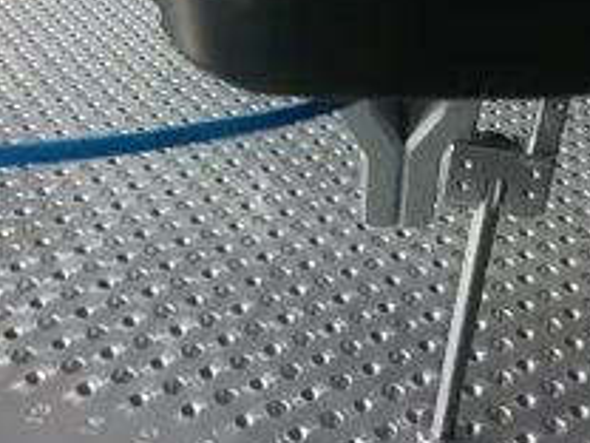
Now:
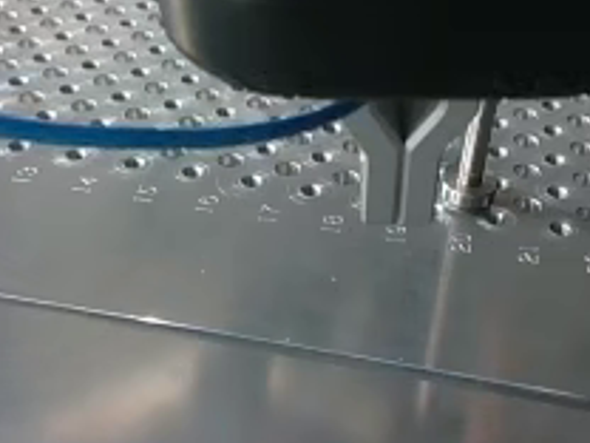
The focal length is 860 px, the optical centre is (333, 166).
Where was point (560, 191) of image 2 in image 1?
[528, 439]
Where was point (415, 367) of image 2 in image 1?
out of view
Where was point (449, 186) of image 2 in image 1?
[424, 436]
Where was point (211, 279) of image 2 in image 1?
out of view
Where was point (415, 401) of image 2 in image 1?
out of view
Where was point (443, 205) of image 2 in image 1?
out of view
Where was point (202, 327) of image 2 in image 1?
out of view
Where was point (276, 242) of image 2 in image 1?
out of view
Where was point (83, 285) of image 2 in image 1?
out of view
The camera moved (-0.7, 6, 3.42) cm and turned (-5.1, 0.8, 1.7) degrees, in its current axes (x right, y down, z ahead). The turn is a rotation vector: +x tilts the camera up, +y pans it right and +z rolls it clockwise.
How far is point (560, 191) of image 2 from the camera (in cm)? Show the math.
Match in image 1: (528, 439)
Lens distortion: small
With the camera's turn undone = (528, 439) rotated by (5.1, -0.8, -1.7) degrees = (518, 351)
Shift in y = 351 − 191 = 160 px
Pixels from centre = 351 − 166 = 185 px
Depth = (focal length × move down − pixels from centre × move ahead) ÷ shift = (860 × 6 − 185 × 3.42) ÷ 160 = (5160 − 632.7) ÷ 160 = 4527.3 ÷ 160 = 28.3 cm
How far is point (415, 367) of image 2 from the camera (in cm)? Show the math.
Match in image 1: out of view, so can't triangulate
Depth ≈ 21.8 cm
